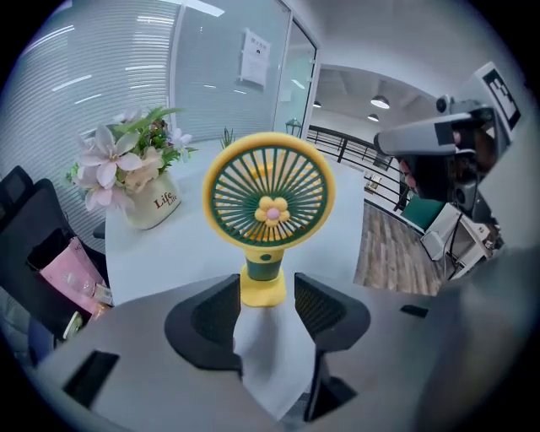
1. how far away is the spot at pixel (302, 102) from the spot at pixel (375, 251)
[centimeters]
234.4
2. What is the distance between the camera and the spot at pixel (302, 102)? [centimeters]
160.2
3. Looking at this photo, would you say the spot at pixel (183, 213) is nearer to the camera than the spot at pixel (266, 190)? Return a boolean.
False
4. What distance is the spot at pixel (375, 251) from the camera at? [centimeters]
114.5
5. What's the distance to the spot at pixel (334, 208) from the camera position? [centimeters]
28.6
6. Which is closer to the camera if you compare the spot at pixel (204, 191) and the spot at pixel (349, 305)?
spot at pixel (349, 305)
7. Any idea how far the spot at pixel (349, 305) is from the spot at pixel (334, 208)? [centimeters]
27.4
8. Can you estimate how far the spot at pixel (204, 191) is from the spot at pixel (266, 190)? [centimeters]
3.5
